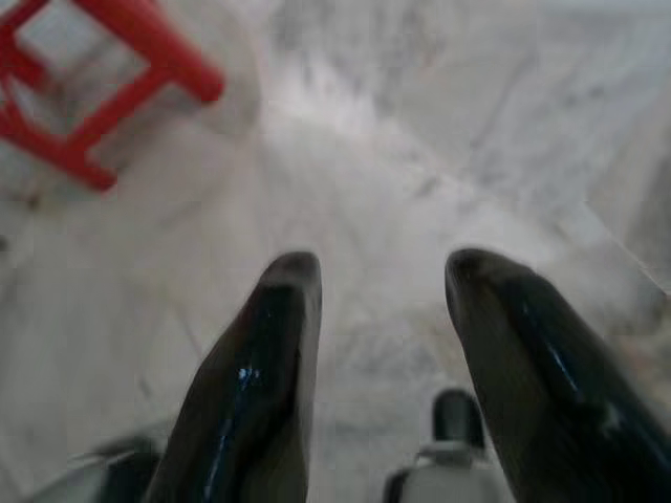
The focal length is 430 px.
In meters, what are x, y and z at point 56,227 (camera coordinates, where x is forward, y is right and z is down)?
(0.902, -0.594, -0.049)

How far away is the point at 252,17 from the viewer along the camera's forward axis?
83.3 cm

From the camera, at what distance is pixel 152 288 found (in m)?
0.83

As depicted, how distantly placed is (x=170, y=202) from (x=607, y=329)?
2.578ft

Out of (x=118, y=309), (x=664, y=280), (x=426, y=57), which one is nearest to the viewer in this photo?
(x=664, y=280)

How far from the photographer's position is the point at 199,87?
79.9cm

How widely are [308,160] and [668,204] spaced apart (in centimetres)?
55.4

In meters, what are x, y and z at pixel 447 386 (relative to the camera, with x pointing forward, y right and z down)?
(0.645, 0.170, 0.206)

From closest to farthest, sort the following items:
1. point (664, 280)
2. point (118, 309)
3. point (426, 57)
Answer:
point (664, 280) < point (426, 57) < point (118, 309)

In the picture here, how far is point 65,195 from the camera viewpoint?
90.5 centimetres

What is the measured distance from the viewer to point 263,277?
76 millimetres

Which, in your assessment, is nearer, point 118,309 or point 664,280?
point 664,280

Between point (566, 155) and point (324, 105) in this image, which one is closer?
point (566, 155)

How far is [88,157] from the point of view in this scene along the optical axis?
801mm

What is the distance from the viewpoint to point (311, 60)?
30.79 inches

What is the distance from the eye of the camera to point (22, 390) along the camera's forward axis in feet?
2.91

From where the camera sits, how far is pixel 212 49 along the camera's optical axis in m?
0.85

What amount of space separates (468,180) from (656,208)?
26.6 centimetres

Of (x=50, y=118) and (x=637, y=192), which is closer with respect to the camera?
(x=637, y=192)

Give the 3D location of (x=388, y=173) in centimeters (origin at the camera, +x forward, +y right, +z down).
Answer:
(70.8, 8.9, -12.8)

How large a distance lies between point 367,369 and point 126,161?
641 mm

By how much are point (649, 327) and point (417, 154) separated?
16.50 inches

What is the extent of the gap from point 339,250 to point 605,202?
41.0cm
